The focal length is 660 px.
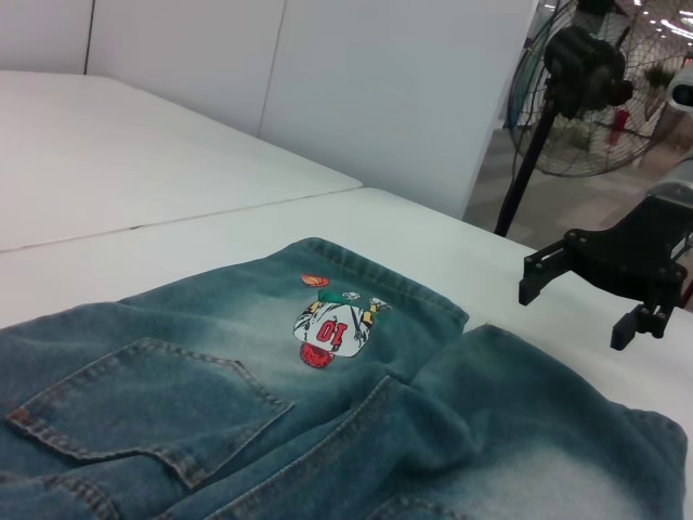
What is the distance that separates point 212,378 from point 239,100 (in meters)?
0.82

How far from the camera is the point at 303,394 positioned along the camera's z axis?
42.2cm

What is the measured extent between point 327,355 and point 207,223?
259 mm

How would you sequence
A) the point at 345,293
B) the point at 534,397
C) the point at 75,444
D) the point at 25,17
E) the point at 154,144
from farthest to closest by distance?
the point at 25,17, the point at 154,144, the point at 345,293, the point at 534,397, the point at 75,444

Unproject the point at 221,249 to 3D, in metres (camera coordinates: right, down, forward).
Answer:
(-0.111, -0.013, 0.623)

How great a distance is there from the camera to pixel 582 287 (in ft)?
2.61

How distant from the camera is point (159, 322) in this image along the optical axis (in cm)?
45.2

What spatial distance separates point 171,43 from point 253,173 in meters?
0.43

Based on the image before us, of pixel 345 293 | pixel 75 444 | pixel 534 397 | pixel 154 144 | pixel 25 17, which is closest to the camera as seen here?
pixel 75 444

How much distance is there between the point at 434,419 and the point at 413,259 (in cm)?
36.4

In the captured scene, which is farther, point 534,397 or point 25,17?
point 25,17

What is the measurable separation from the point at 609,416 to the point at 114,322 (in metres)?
0.34

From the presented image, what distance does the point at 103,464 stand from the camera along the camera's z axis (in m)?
0.30

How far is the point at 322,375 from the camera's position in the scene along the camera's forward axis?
0.46 m

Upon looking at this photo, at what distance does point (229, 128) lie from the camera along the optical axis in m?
1.13

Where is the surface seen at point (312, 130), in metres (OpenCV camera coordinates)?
(-0.044, -0.219, 1.088)

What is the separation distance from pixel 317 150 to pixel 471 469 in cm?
77.2

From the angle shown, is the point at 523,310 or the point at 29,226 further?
the point at 523,310

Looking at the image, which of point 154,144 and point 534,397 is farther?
point 154,144

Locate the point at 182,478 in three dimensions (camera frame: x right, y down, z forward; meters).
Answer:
(-0.072, 0.099, 0.307)

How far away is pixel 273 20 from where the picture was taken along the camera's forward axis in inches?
42.51

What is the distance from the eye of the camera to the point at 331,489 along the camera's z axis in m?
0.34

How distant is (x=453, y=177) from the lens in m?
0.99
